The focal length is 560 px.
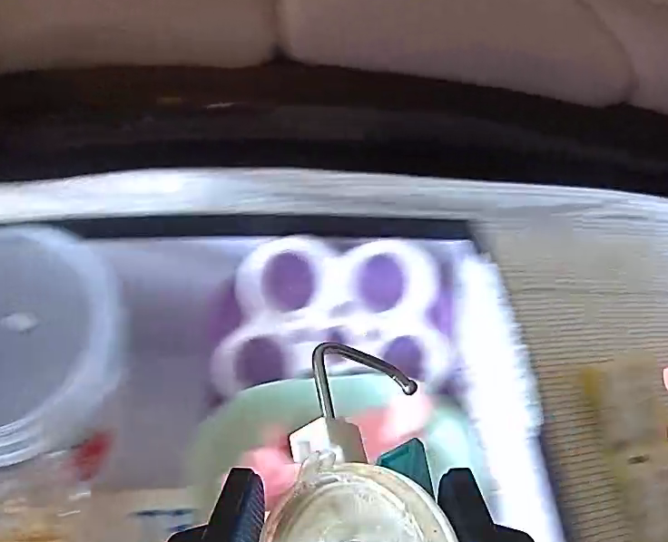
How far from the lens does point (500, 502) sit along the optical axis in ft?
0.742

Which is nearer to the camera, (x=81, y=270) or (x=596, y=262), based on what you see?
(x=81, y=270)

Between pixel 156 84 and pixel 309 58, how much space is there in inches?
9.94

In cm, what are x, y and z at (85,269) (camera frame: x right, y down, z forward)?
(-10.7, -0.3, 22.5)

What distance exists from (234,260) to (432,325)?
0.102m

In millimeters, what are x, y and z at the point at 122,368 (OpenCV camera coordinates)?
(-87, 38, 216)

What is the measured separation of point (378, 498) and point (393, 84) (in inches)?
34.45

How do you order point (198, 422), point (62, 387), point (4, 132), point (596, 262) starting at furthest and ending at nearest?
point (4, 132) > point (596, 262) > point (198, 422) > point (62, 387)

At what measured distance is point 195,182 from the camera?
418 millimetres

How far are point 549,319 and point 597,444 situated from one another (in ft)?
0.335

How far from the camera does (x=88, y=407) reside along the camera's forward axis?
195 mm

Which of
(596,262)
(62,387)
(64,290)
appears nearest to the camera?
(62,387)

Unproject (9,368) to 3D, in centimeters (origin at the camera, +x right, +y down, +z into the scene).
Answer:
(-13.0, 3.5, 19.5)

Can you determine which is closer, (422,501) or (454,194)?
(422,501)

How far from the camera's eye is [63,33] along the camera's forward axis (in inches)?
29.02

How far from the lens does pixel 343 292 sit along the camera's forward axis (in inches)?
10.41

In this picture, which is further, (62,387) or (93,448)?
(93,448)

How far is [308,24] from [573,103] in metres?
0.493

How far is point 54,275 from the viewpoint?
224 mm

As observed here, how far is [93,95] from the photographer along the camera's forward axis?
2.815ft

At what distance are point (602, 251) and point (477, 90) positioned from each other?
550mm

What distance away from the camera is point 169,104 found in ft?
2.953

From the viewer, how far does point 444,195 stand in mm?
441
